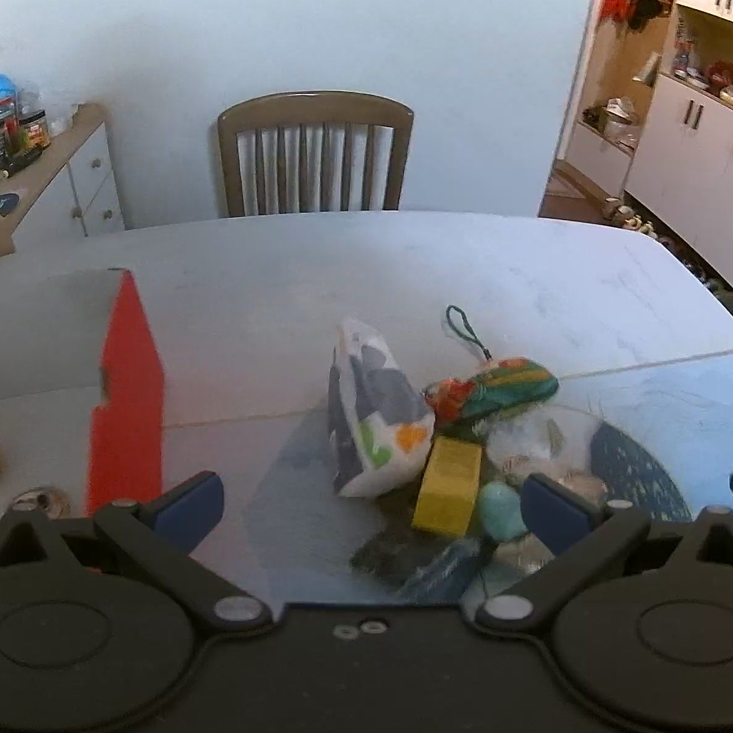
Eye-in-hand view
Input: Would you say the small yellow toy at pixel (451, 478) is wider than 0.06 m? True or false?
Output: false
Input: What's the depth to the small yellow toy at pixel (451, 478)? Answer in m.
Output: around 0.248 m
